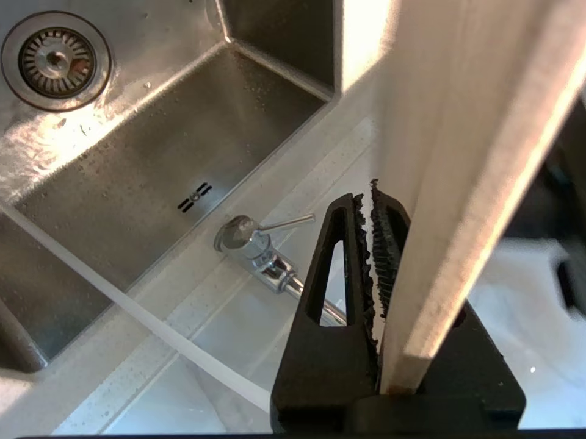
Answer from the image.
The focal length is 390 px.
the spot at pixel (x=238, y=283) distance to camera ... 57.4 cm
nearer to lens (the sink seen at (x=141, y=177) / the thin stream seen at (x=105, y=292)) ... the thin stream
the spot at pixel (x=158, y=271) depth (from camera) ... 49.0 cm
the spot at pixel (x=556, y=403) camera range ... 46.9 cm
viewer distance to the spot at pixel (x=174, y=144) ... 56.8 cm
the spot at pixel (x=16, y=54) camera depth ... 44.8 cm
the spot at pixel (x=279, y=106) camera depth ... 59.5 cm
